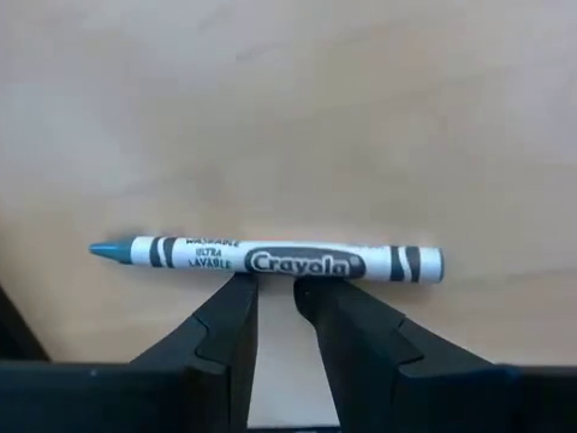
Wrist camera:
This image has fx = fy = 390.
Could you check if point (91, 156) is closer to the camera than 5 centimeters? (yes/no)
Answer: no
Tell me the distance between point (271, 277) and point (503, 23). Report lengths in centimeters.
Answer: Straight line: 7.4 centimeters.
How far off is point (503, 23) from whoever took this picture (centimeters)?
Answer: 7.4 centimeters, roughly.
